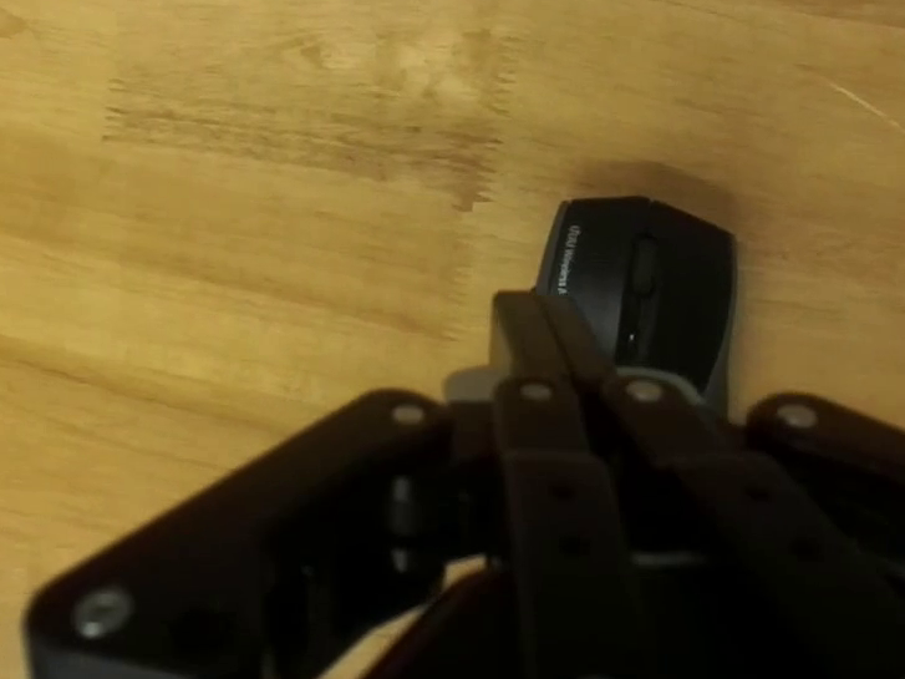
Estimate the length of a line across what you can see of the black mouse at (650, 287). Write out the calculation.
True size: about 5.8 cm
Opposite edges: (550, 240), (730, 326)
Size in pixels = sqrt((730 - 550)^2 + (326 - 240)^2) = 199 px
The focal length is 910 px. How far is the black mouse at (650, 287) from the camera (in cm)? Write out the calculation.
Depth = focal length * true size / size in pixels = 910 * 5.8 / 199 = 26.5 cm
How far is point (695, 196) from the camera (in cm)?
29.0
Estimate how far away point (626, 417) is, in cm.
12.3
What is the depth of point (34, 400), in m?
0.35
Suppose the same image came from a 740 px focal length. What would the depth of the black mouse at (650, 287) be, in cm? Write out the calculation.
Depth = focal length * true size / size in pixels = 740 * 5.8 / 199 = 21.6 cm
